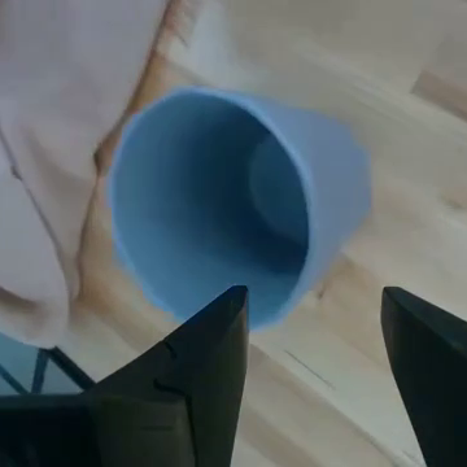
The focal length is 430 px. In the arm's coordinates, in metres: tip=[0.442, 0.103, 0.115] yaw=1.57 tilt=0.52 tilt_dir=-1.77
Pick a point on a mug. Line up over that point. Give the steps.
Mug: at (240, 192)
Going straight down, the gripper lands at: (426, 217)
Error right in the picture ~ -0.095 m
Error up in the picture ~ 0.008 m
Picture right, in the arm's axes = (cos(yaw), sin(yaw)) = (cos(1.57), sin(1.57)) = (0.001, 1.000)
Picture up, in the arm's axes = (-sin(yaw), cos(yaw)) = (-1.000, 0.001)
Move = error right * picture right + error up * picture up = -0.095 * (0.001, 1.000) + 0.008 * (-1.000, 0.001) = (-0.008, -0.095) m
Target = tip + move = (0.442, 0.103) + (-0.008, -0.095) = (0.434, 0.008) m
Length of the move = sqrt((-0.008)**2 + (-0.095)**2) = 0.095 m
Lined up before moving (within 0.02 m)? 0.095 >= 0.02, so no
